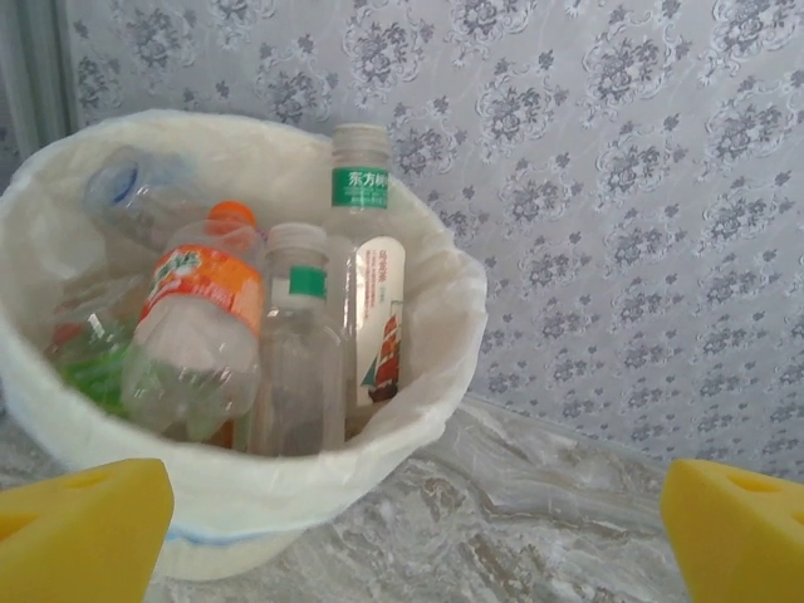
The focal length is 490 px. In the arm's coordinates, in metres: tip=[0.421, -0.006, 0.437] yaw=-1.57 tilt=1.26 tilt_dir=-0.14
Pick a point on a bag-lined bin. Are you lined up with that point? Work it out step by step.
Bag-lined bin: pixel (459, 308)
Where the gripper would land, going straight down: below the picture
Error right in the picture ~ 0.077 m
Error up in the picture ~ 0.177 m
Picture right, in the arm's axes = (cos(yaw), sin(yaw)) = (cos(-1.57), sin(-1.57)) = (0.001, -1.000)
Picture up, in the arm's axes = (-sin(yaw), cos(yaw)) = (1.000, 0.001)
Move = error right * picture right + error up * picture up = 0.077 * (0.001, -1.000) + 0.177 * (1.000, 0.001) = (0.177, -0.077) m
Target = tip + move = (0.421, -0.006) + (0.177, -0.077) = (0.598, -0.083) m
Length of the move = sqrt(0.177**2 + (-0.077)**2) = 0.193 m
Lined up (within 0.02 m)? 0.193 >= 0.02, so no
